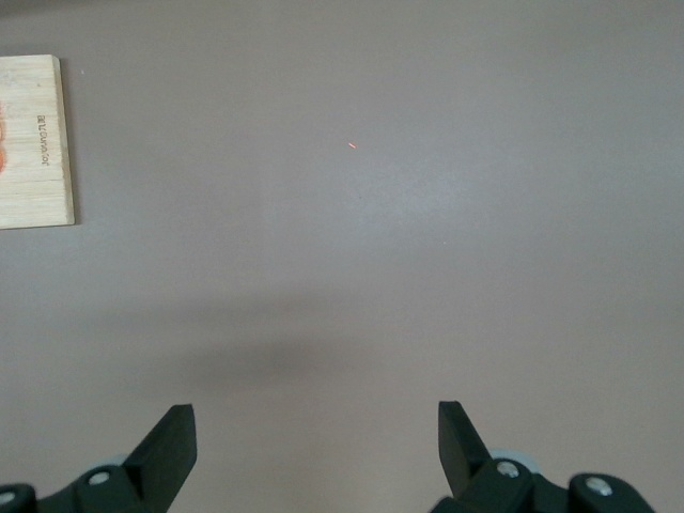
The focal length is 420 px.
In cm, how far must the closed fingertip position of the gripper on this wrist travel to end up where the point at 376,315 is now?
45.2

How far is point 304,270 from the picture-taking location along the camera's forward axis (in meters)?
0.607

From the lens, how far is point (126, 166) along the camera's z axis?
0.598 m

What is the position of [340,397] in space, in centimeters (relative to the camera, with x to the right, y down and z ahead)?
(-0.6, 20.8, 61.8)

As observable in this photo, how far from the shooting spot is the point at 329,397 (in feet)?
2.027

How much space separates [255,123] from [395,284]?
31.0 cm

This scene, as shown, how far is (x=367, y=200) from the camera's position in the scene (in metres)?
0.601

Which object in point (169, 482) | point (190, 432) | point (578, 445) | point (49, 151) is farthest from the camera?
point (578, 445)

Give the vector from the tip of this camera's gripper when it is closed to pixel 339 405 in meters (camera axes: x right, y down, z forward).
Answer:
(0.003, 0.161, 0.455)

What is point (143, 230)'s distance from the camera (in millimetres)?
604

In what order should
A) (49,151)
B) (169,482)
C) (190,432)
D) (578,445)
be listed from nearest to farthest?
1. (169,482)
2. (190,432)
3. (49,151)
4. (578,445)

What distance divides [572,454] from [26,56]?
997mm

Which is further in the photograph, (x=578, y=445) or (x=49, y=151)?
(x=578, y=445)

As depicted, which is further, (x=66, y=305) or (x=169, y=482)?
(x=66, y=305)

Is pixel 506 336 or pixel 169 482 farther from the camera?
pixel 506 336

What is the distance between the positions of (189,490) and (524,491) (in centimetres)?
66.9

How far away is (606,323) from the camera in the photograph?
0.612 metres

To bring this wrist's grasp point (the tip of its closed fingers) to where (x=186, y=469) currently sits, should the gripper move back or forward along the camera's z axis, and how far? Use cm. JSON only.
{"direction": "back", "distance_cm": 2.2}

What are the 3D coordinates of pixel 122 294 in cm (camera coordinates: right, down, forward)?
(-32.9, 5.4, 60.9)

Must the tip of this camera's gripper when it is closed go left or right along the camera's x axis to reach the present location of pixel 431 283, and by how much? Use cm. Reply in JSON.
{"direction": "right", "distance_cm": 13.8}

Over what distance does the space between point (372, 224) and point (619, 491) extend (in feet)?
1.710

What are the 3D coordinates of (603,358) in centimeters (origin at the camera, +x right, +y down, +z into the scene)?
(38.8, 15.1, 61.5)

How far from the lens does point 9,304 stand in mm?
609

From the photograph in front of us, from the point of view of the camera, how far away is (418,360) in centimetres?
61.5

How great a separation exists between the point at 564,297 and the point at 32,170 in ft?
2.588

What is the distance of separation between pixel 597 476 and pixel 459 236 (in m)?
0.524

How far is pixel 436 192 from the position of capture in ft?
1.971
